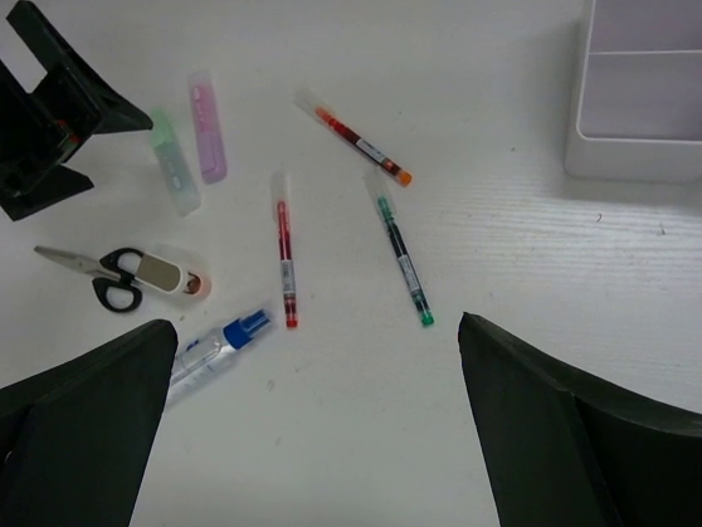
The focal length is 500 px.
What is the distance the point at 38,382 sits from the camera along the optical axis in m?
0.092

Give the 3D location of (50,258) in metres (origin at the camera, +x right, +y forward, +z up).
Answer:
(-0.316, 0.508, 0.005)

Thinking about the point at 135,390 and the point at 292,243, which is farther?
the point at 292,243

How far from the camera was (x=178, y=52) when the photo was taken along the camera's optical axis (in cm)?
51.7

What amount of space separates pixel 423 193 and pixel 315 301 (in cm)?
12.8

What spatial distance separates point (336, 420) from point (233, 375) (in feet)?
0.328

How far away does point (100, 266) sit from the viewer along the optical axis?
485 millimetres

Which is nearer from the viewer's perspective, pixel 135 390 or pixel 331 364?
pixel 135 390

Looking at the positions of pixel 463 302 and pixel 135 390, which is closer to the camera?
pixel 135 390

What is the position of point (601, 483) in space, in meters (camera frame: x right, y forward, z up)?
(0.036, 0.072, -0.032)

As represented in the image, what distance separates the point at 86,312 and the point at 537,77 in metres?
0.469

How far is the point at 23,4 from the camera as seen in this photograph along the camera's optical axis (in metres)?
0.333

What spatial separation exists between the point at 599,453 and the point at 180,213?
0.458m

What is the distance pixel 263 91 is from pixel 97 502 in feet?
1.437

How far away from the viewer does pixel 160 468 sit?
43.1cm

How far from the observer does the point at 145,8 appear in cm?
54.3

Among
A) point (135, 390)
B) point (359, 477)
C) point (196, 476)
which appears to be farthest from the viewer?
point (196, 476)

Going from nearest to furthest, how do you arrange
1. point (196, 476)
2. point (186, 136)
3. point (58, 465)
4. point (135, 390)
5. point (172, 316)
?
1. point (58, 465)
2. point (135, 390)
3. point (196, 476)
4. point (172, 316)
5. point (186, 136)

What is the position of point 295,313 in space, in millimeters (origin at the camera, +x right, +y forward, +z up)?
(-48, 422, -43)

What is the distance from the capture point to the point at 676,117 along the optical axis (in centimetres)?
36.1

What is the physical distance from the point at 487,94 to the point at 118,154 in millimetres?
371

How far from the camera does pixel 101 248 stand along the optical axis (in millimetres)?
494

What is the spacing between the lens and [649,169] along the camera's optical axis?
0.349 metres
